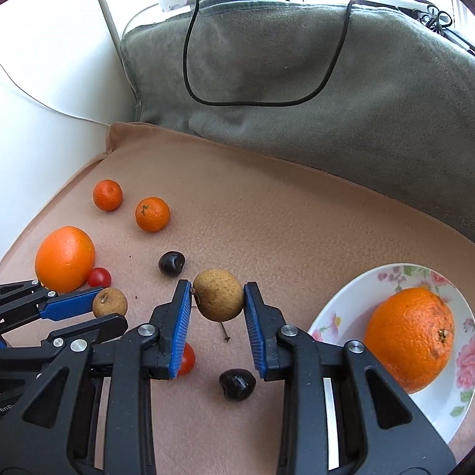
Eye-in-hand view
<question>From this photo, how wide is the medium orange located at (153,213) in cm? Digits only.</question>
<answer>3.7</answer>
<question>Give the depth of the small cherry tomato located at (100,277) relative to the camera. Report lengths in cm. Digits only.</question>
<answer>19.7</answer>
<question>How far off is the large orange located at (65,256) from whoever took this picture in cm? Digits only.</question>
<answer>18.5</answer>
